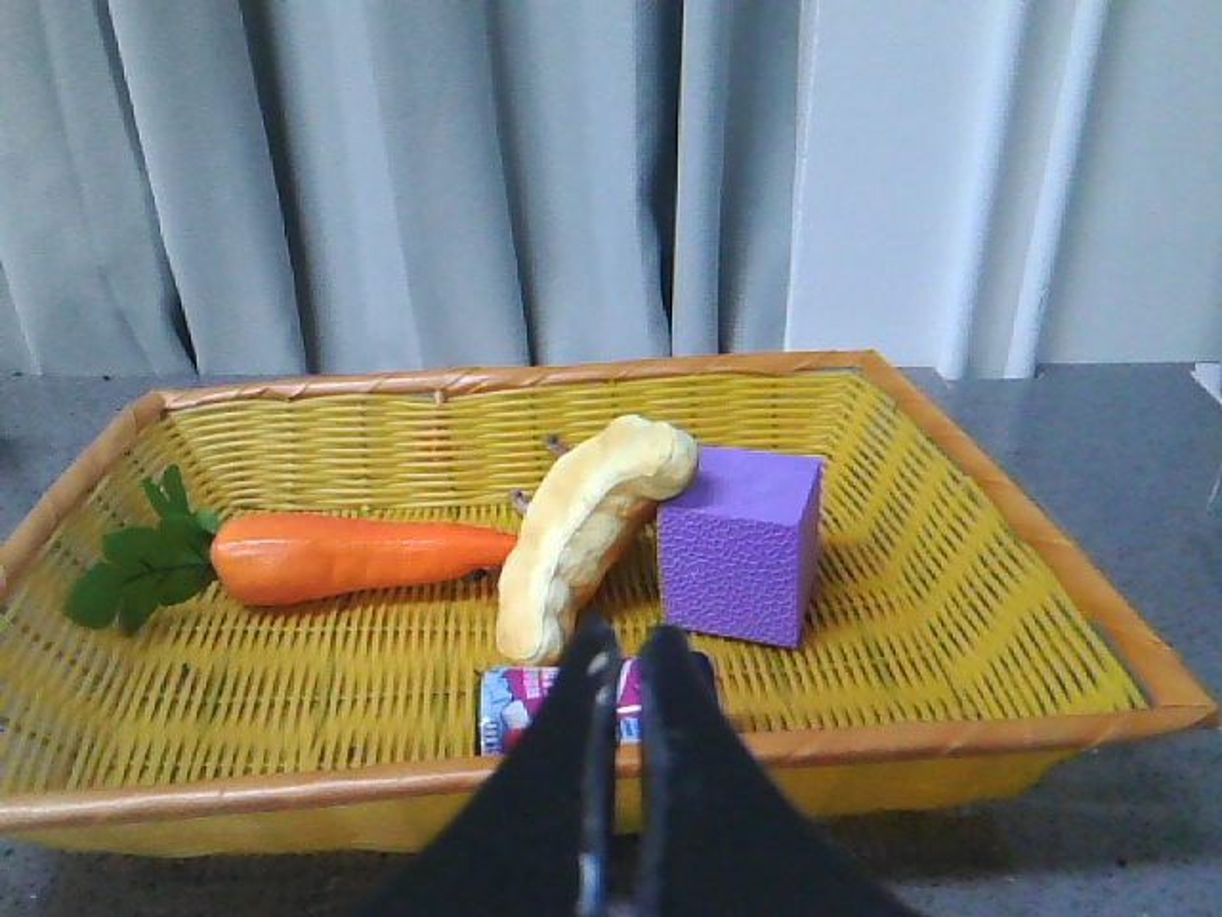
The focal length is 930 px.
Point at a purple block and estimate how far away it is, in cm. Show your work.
Position in the image: (739, 533)
Edge pixels: (726, 635), (747, 449)
Size in the image = √((747 - 726)² + (635 - 449)²) = 187 px
Real size ≈ 8.2 cm
Depth = focal length × real size / size in the image = 930 × 8.2 / 187 = 40.8 cm
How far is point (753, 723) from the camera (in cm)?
35.6
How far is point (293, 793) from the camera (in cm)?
25.2
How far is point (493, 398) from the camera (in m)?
0.498
